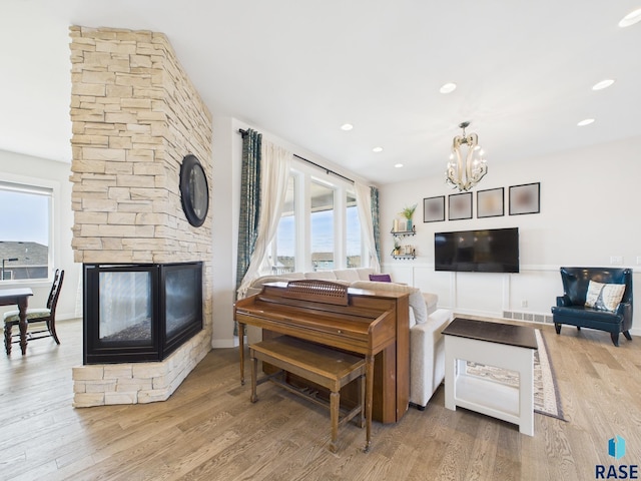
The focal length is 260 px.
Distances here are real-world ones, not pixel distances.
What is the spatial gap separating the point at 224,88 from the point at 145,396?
3.05m

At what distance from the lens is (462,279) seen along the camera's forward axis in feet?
17.9

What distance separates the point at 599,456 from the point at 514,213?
4358 mm

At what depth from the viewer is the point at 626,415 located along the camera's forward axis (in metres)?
1.97

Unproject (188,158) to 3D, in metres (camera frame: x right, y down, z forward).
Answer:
(-1.35, -0.84, 2.67)

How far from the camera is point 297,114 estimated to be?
11.0 feet

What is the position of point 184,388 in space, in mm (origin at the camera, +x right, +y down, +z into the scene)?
(-1240, 1350, 2381)

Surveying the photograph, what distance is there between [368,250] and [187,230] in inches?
176

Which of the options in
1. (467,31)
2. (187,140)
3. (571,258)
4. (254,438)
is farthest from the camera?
(571,258)

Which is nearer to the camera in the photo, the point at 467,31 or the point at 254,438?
the point at 254,438

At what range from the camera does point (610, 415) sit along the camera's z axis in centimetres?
198

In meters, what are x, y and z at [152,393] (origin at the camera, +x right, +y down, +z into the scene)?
(-1.39, 1.26, 2.15)

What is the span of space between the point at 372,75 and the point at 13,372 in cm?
479

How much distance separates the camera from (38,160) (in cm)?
456

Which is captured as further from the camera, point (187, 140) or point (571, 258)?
point (571, 258)

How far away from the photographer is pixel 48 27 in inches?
82.6

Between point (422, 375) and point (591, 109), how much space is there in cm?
385

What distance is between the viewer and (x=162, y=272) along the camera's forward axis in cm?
225

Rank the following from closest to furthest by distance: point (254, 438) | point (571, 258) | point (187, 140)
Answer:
1. point (254, 438)
2. point (187, 140)
3. point (571, 258)

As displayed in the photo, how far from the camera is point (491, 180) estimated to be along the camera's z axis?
523 centimetres

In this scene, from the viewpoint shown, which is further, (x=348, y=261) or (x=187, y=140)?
(x=348, y=261)

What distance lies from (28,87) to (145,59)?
5.77ft

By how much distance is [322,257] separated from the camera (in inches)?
206
